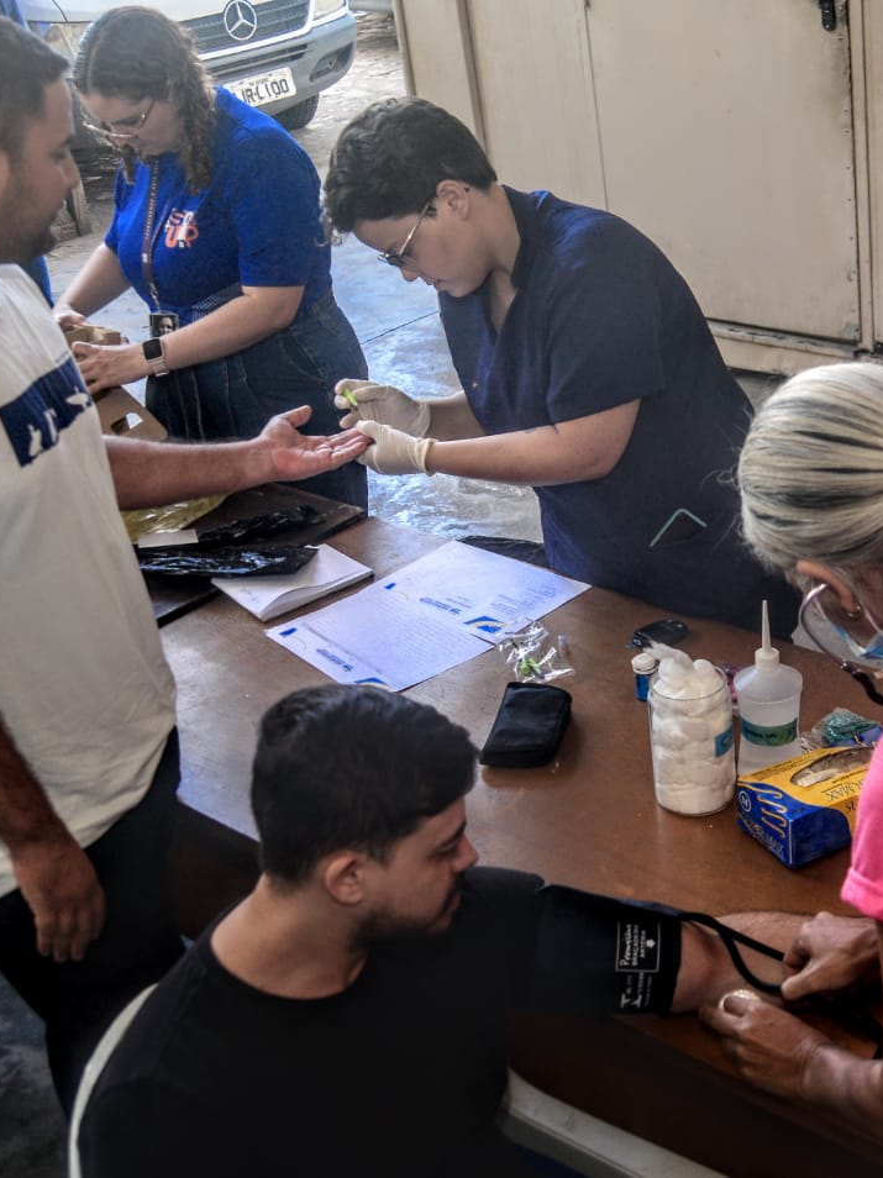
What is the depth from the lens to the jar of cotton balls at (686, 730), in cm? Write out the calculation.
Opposite edges: (685, 652), (697, 816)
Real span parallel to the image plane ~ 20.8 cm
Span in pixels = sqrt((697 - 685)**2 + (816 - 652)**2) = 164 px
Focal length ~ 1450 px
Distance from the camera = focal length * real span / span in pixels = 1450 * 20.8 / 164 = 183.9 cm
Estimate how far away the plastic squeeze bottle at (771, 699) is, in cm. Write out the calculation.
Opposite edges: (763, 605), (773, 764)
Real span parallel to the image plane ~ 21.5 cm
Span in pixels = sqrt((773 - 763)**2 + (764 - 605)**2) = 159 px
Distance from the camera = focal length * real span / span in pixels = 1450 * 21.5 / 159 = 196.1 cm
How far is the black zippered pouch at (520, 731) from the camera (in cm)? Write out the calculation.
Opposite edges: (481, 763), (569, 693)
Real span parallel to the image plane ~ 15.9 cm
Span in pixels = sqrt((569 - 481)**2 + (763 - 693)**2) = 112 px
Distance from the camera = focal length * real span / span in pixels = 1450 * 15.9 / 112 = 205.8 cm
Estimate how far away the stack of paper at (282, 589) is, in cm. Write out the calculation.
Opposite edges: (212, 582), (372, 571)
Real span parallel to the image plane ~ 28.6 cm
Span in pixels = sqrt((372 - 212)**2 + (582 - 571)**2) = 160 px
Distance from the camera = focal length * real span / span in pixels = 1450 * 28.6 / 160 = 259.2 cm
